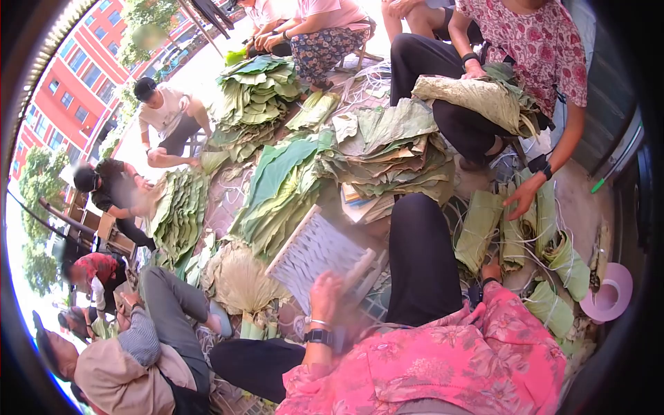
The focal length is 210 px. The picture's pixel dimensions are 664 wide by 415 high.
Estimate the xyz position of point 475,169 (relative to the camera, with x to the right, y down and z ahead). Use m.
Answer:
(0.596, -0.119, 0.695)

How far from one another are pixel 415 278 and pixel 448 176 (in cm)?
37.1

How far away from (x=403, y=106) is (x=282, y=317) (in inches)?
34.51

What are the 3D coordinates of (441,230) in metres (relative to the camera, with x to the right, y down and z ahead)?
(0.219, 0.060, 0.362)

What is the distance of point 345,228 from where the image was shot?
78.3 centimetres

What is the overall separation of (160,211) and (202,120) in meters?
0.73

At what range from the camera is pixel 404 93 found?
713mm

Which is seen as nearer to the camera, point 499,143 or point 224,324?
point 499,143

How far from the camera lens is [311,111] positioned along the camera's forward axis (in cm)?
111.1

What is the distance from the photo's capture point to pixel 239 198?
3.619 ft

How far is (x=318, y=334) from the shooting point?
40.1 cm

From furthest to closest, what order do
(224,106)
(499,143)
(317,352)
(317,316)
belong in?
(224,106) → (499,143) → (317,316) → (317,352)

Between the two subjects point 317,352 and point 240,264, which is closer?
point 317,352

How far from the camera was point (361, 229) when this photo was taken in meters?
0.78

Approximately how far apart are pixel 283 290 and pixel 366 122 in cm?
70.0

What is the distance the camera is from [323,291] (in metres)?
0.48

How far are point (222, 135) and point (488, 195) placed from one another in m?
1.39

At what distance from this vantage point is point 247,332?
0.68 metres

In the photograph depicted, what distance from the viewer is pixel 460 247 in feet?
1.91

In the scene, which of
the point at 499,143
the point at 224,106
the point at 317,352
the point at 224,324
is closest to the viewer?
the point at 317,352

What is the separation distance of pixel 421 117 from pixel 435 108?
0.13 meters

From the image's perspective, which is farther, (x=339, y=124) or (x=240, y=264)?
(x=240, y=264)

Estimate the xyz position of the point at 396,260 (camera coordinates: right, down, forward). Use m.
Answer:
(0.140, 0.124, 0.401)
